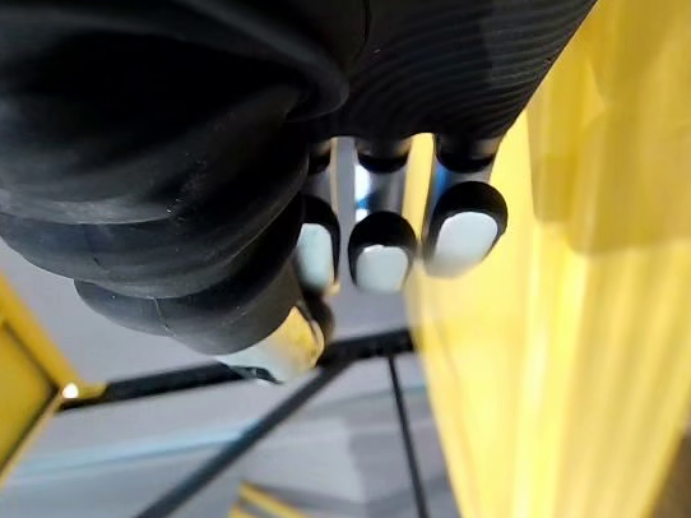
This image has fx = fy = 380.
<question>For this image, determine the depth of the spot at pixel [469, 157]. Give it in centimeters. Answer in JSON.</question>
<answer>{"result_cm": 11.1}</answer>
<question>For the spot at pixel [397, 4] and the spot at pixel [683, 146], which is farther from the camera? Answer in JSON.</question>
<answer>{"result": "spot at pixel [683, 146]"}</answer>
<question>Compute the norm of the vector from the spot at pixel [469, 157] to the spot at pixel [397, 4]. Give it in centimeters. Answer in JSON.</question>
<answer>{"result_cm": 5.3}</answer>
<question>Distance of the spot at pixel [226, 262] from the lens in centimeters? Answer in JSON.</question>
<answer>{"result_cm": 7.0}</answer>
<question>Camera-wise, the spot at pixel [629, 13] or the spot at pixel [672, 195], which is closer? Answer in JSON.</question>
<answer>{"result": "spot at pixel [629, 13]"}</answer>
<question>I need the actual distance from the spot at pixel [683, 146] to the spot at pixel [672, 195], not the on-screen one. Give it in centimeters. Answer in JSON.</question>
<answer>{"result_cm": 1.8}</answer>
